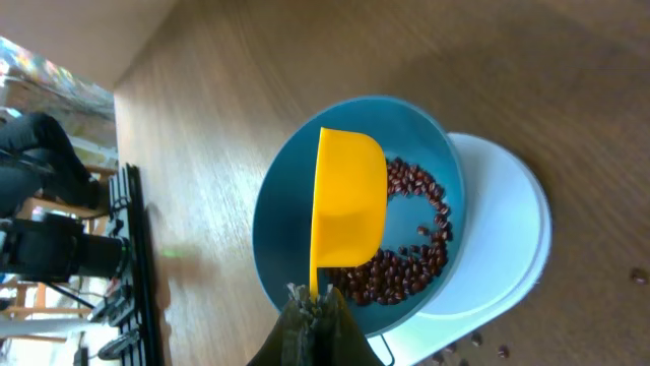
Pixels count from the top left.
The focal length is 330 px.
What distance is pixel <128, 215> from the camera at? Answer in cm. 55.5 cm.
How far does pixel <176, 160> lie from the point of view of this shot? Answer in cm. 57.2 cm.
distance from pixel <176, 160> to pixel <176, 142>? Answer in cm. 3.8 cm.
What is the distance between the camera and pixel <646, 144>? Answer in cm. 22.3 cm.
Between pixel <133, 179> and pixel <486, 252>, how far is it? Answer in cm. 61.9 cm.
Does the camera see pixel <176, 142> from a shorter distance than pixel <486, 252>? Nope.
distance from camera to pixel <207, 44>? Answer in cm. 63.6 cm.
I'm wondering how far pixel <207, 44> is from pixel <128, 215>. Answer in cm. 34.9 cm.
